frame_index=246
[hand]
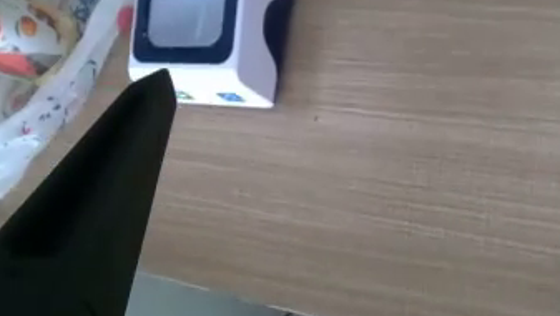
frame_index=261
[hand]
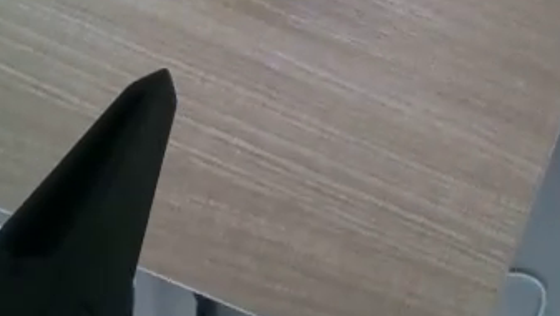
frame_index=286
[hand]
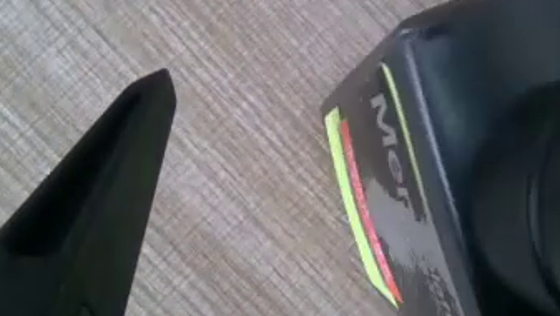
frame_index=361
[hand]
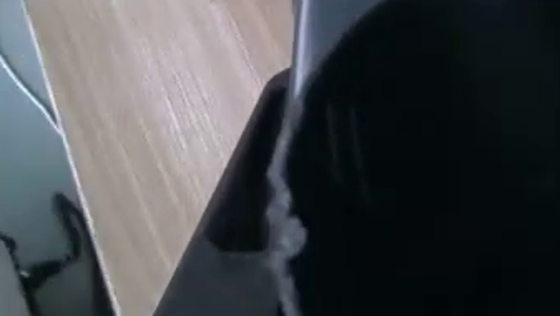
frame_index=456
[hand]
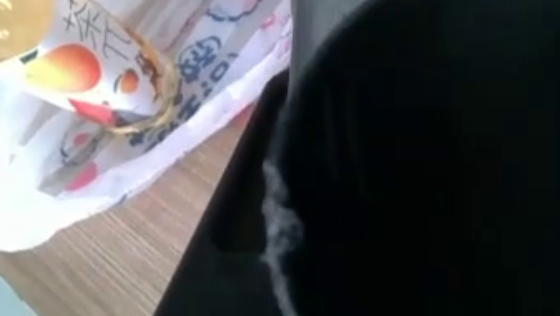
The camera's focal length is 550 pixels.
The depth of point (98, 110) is 0.38 metres.
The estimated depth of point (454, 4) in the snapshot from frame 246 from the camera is 0.34 metres.
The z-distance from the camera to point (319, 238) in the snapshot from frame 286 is 0.18 metres.
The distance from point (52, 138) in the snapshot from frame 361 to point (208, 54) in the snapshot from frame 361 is 0.80 metres.
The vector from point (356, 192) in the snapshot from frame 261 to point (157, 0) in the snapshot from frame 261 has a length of 0.14 metres.
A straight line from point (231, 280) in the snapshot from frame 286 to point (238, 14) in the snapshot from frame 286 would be 0.08 metres long.
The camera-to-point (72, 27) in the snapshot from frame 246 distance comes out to 0.50 metres.
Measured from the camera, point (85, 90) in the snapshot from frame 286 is 0.18 metres away.
